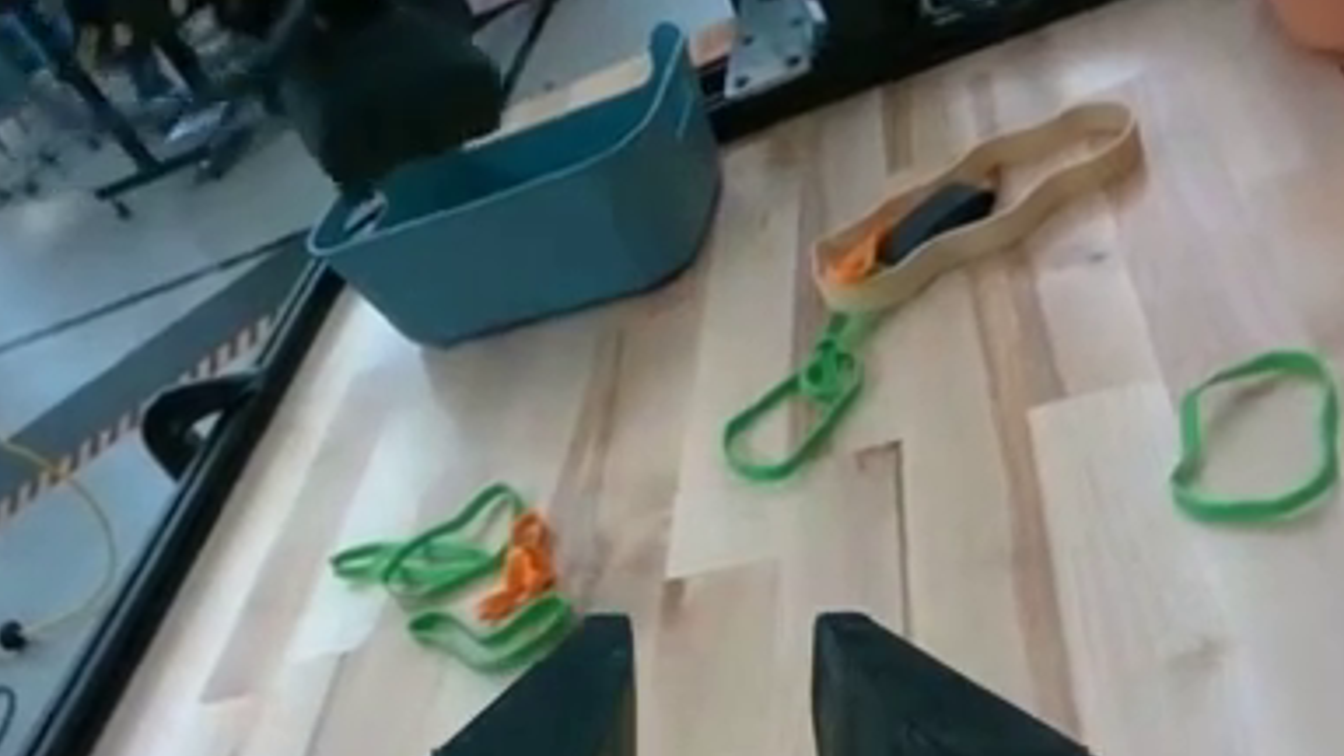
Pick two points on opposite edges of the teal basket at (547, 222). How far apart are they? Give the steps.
True size ≈ 18.9 cm
Opposite edges: (378, 308), (707, 129)
Size in the image = √((707 − 378)² + (308 − 129)²) = 375 px
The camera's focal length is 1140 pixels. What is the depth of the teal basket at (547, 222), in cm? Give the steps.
Depth = focal length × true size ÷ size in the image = 1140 × 18.9 ÷ 375 = 57.5 cm
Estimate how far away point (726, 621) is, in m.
0.38
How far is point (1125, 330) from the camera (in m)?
0.39
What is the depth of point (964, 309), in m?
0.44
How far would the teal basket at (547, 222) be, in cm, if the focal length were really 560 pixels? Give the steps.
Depth = focal length × true size ÷ size in the image = 560 × 18.9 ÷ 375 = 28.2 cm
